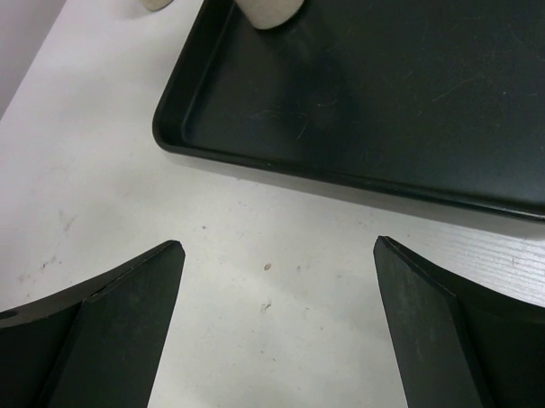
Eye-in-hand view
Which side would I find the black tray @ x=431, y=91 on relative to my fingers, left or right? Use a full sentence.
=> Horizontally, the black tray @ x=431, y=91 is offset from the gripper to the right.
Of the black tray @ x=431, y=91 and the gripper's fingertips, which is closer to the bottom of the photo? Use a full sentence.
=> The gripper's fingertips are nearer the bottom of the photo than the black tray @ x=431, y=91.
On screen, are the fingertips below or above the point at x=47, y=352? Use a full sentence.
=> The fingertips appear above the point at x=47, y=352 in the picture.
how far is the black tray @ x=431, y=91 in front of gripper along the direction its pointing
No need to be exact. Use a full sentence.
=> The black tray @ x=431, y=91 lies ahead of the gripper tips, along the gripper axis, by 0.13 m.
